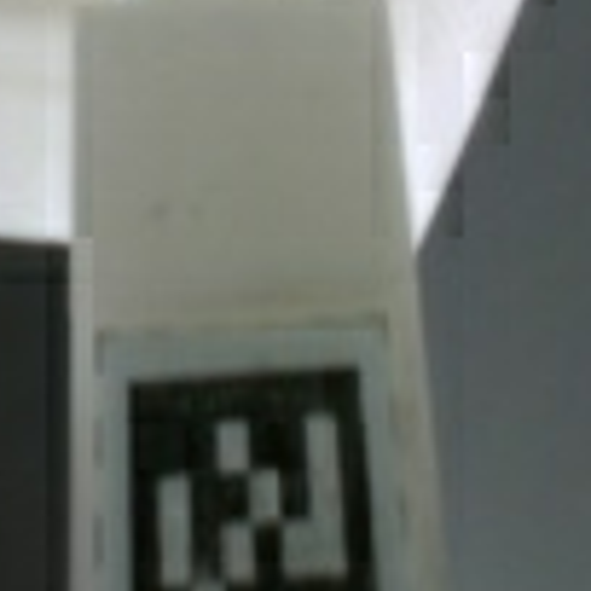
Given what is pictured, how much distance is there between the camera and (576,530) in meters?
0.288

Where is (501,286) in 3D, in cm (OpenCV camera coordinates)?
(4.7, -0.1, 21.7)

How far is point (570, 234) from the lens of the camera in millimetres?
210

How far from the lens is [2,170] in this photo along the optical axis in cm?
12.9

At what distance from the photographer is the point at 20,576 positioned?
10.30 inches

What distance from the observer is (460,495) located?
0.267 meters

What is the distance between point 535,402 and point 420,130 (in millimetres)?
119

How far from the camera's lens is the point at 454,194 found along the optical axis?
198mm

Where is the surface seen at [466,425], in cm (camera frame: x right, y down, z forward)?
(4.4, 1.9, 24.7)

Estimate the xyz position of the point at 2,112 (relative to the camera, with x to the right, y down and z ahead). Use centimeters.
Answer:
(-4.1, -1.4, 12.3)

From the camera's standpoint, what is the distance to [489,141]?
0.190 metres

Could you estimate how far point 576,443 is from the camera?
26.0cm

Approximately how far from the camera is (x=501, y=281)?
0.707 feet
